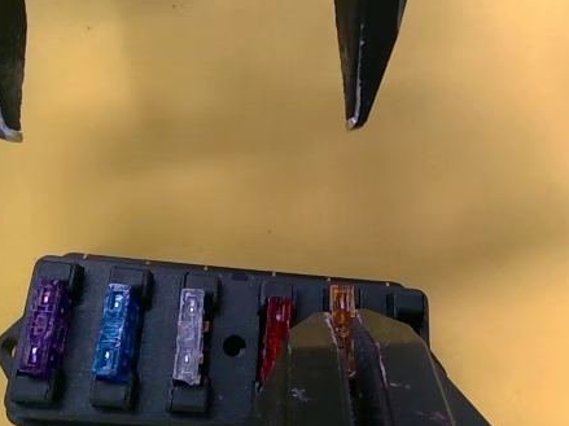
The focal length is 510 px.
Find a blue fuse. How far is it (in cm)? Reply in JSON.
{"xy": [119, 319], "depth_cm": 11.5}
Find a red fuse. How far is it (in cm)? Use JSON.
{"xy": [280, 306], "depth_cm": 12.3}
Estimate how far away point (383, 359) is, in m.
0.073
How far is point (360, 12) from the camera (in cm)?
9.9
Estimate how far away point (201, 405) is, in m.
0.112
